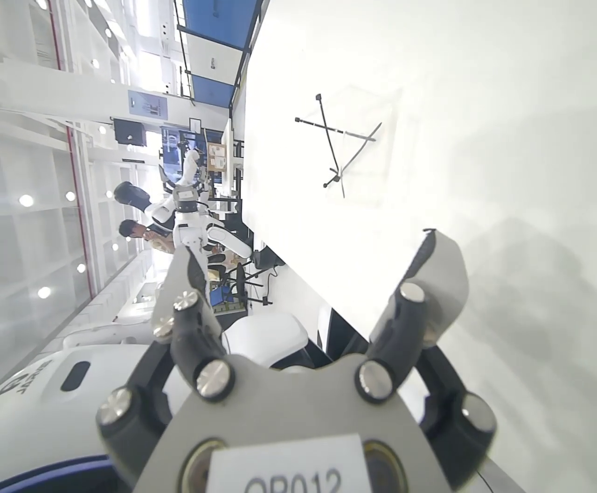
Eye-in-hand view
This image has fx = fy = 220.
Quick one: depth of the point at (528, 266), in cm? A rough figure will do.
10 centimetres.
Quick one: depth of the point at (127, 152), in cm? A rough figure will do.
524 centimetres.
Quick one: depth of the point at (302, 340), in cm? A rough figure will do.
53 centimetres.
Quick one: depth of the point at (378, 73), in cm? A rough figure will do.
19 centimetres.
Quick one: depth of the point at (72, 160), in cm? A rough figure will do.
477 centimetres.
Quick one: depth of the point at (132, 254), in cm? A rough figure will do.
649 centimetres.
